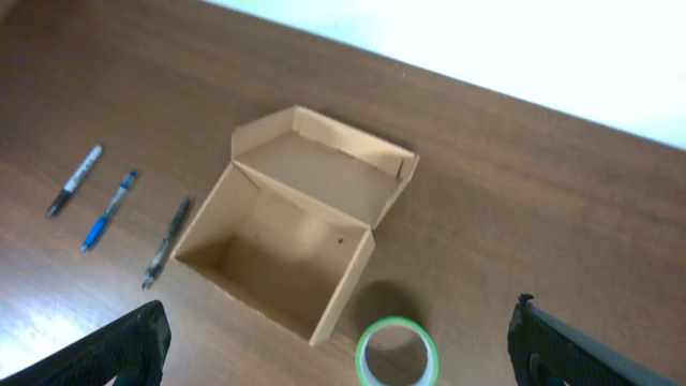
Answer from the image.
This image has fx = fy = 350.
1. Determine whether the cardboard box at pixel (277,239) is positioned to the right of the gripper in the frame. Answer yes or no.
No
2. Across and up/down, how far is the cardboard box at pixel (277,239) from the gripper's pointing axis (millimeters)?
91 mm left; 193 mm down
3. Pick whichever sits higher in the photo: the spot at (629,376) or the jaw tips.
The jaw tips
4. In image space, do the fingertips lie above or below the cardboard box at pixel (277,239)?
Below
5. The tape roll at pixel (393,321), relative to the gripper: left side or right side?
Right
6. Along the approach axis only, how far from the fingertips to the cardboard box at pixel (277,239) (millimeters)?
Around 345 mm
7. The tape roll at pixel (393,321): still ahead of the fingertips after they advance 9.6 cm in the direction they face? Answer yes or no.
Yes
